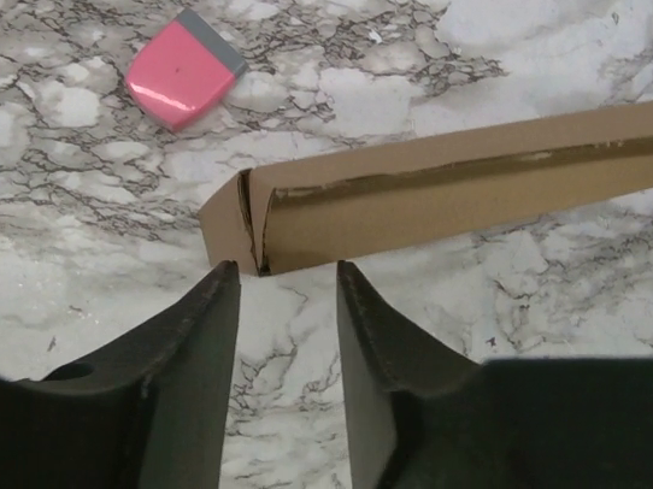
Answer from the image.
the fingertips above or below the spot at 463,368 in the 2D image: above
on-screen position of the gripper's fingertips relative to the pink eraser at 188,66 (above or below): below
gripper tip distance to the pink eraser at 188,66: 0.148m
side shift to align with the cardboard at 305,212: right: 0.005m
